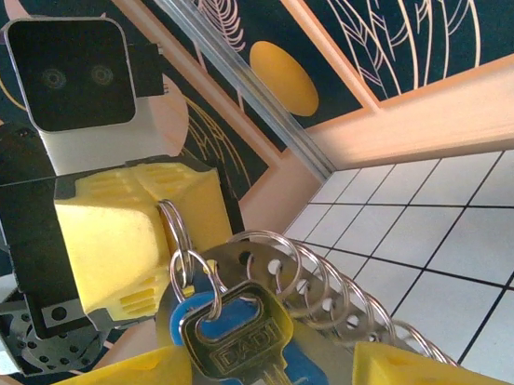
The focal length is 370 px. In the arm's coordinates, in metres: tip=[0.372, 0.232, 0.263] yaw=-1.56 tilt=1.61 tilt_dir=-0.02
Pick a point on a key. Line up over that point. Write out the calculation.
Key: at (236, 347)
Going straight down, the gripper lands at: (271, 362)
Error right in the image ≈ -0.004 m
Error up in the image ≈ 0.002 m
Image right, in the arm's axes = (cos(yaw), sin(yaw)) = (cos(-1.56), sin(-1.56)) = (0.011, -1.000)
Image up, in the arm's axes = (-sin(yaw), cos(yaw)) = (1.000, 0.011)
Move = error right * image right + error up * image up = -0.004 * (0.011, -1.000) + 0.002 * (1.000, 0.011) = (0.002, 0.004) m
Target = tip + move = (0.372, 0.232) + (0.002, 0.004) = (0.374, 0.236) m
Length of the move = sqrt(0.002^2 + 0.004^2) = 0.004 m
Lined up already (within 0.02 m)? 0.004 < 0.02, so yes
